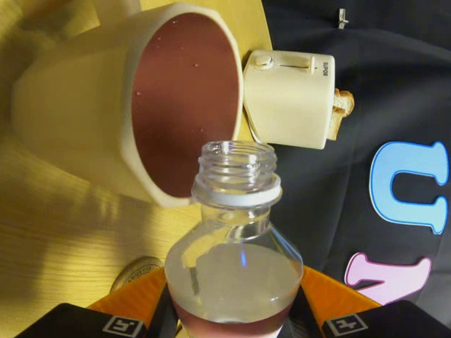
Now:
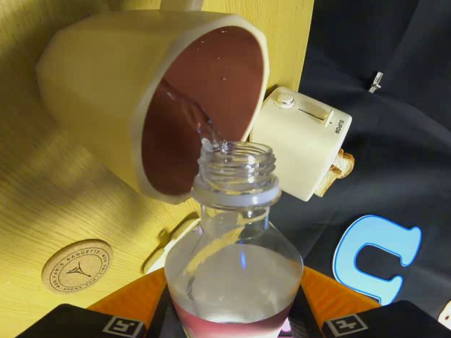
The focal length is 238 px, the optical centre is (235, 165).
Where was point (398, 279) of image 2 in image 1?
[441, 200]
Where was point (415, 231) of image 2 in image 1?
[438, 146]
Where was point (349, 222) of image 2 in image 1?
[372, 155]
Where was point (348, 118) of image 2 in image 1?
[330, 58]
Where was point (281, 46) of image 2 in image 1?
[238, 13]
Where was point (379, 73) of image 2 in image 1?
[341, 9]
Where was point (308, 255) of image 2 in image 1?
[344, 201]
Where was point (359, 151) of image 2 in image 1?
[354, 85]
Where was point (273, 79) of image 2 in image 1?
[244, 47]
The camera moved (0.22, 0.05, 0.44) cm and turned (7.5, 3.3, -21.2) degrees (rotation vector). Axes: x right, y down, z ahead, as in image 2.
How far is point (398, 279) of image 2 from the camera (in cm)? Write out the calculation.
In image 1: (441, 200)
Lens distortion: too large to triangulate
Depth by eye ≈ 53.5 cm
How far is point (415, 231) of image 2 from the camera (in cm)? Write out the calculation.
In image 1: (438, 146)
Lens distortion: too large to triangulate
Depth by eye ≈ 61.2 cm
